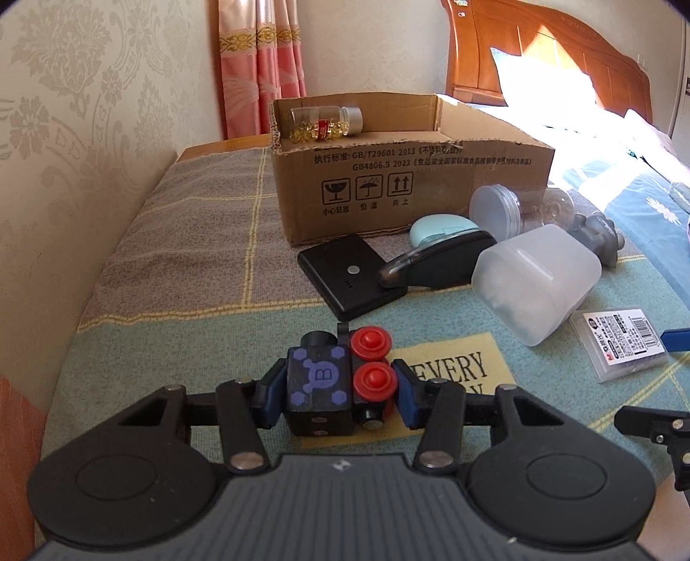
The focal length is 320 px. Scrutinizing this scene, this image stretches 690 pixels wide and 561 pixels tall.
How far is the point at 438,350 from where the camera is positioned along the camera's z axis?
17.5 cm

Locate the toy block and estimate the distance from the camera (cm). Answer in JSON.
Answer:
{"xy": [319, 384], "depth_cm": 12.5}

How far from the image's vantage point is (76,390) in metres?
0.145

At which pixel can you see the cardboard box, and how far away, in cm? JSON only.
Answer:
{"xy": [414, 173], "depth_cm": 22.0}

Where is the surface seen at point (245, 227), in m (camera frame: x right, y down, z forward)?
(-0.082, -0.053, 0.264)

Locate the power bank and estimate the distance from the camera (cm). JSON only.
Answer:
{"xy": [352, 276], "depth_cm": 20.7}

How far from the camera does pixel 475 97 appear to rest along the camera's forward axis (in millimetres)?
1145

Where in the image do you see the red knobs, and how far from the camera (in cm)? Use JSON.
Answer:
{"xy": [373, 380], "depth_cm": 12.5}

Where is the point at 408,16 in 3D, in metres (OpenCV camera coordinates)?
(0.300, -1.217, 1.023)

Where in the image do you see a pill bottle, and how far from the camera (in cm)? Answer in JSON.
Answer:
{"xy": [326, 123], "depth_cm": 36.2}

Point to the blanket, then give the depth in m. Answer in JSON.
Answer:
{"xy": [173, 345], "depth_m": 0.177}

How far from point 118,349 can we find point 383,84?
150.1cm

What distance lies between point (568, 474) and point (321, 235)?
8.62 inches

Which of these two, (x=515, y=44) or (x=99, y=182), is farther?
(x=515, y=44)

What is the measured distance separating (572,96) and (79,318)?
1886mm

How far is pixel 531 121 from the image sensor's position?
104.1 centimetres

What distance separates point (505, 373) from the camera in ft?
0.530

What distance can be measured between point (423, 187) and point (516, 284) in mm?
105

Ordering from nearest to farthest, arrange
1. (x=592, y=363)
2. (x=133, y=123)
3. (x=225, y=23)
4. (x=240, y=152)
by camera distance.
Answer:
1. (x=592, y=363)
2. (x=133, y=123)
3. (x=240, y=152)
4. (x=225, y=23)

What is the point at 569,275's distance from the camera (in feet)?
0.524

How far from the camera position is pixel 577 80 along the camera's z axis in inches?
41.13

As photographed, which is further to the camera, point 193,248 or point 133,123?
point 133,123

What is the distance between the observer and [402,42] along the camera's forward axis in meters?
1.118
